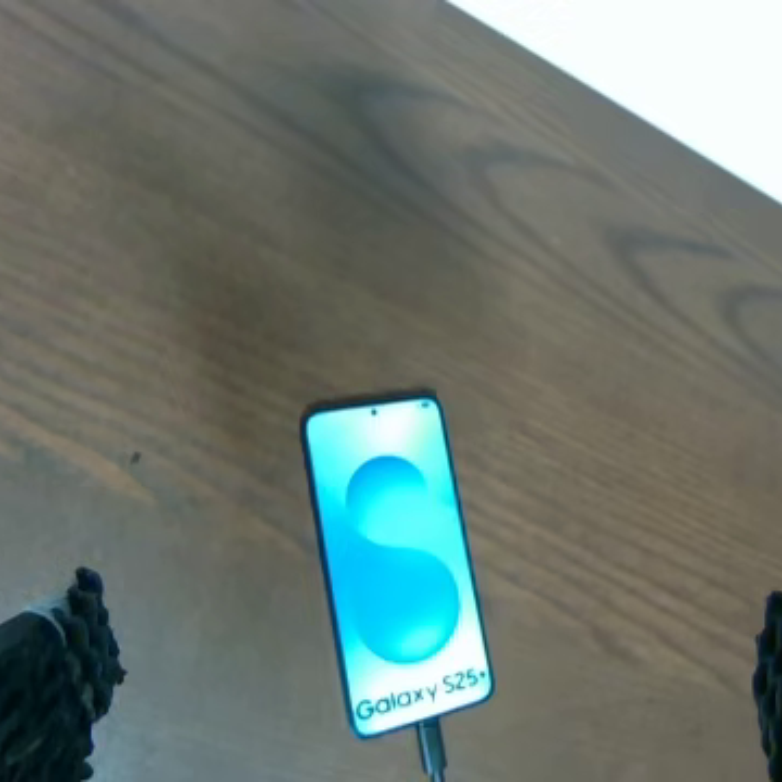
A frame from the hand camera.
> How far ahead along the tool axis is the phone at [381, 470] from the TCP? Round it.
Approximately 9 inches
> How should I move, left or right, to get my gripper in line with the phone at [381, 470]?
Left
